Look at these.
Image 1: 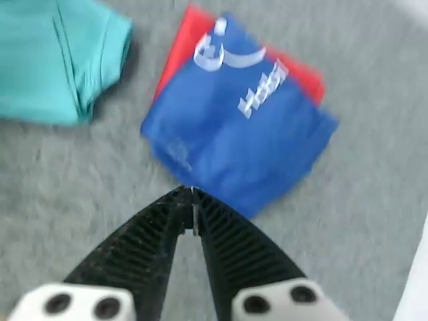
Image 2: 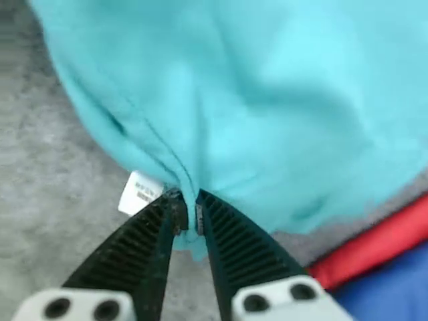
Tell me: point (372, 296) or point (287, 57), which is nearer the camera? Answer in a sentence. Point (287, 57) is nearer.
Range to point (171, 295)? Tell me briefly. About 0.162 m from the camera.
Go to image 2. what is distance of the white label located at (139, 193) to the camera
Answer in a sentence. I'd say 0.137 m.
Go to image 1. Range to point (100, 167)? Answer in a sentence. The camera is 0.288 m from point (100, 167).
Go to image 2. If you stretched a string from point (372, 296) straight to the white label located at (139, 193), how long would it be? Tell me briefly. 0.123 m
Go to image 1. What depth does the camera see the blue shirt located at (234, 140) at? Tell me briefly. Roughly 0.289 m.
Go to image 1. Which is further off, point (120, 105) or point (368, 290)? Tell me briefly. Point (368, 290), I'd say.
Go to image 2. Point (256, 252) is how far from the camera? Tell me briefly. Estimated at 0.094 m.
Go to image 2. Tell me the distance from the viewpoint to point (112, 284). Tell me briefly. Somewhere near 0.081 m.
